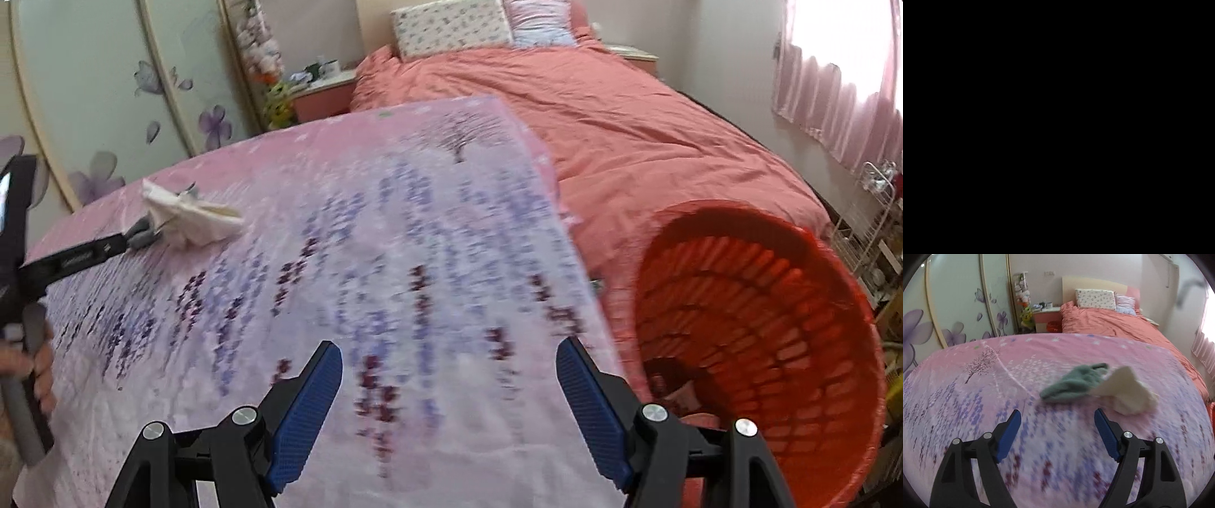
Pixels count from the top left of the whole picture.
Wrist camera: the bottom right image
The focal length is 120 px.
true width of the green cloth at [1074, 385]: 0.043 m
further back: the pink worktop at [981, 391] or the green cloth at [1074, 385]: the pink worktop
